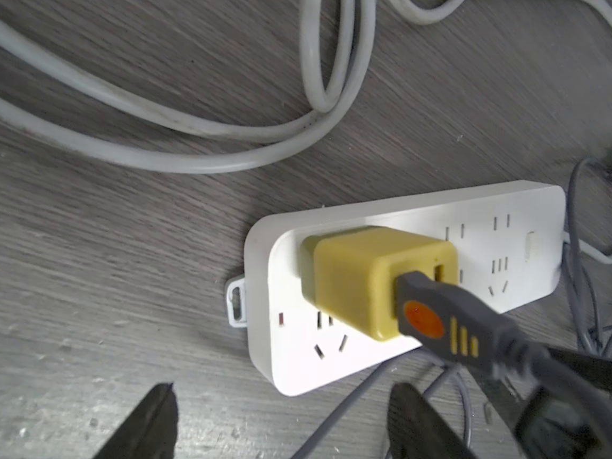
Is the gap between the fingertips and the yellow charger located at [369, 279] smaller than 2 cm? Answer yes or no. No.
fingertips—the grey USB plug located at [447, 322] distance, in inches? 2.1 in.
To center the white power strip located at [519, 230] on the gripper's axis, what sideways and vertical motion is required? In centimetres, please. 15.2 cm to the right, 2.6 cm down.
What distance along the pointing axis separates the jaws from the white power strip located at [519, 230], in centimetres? 13.0 cm.
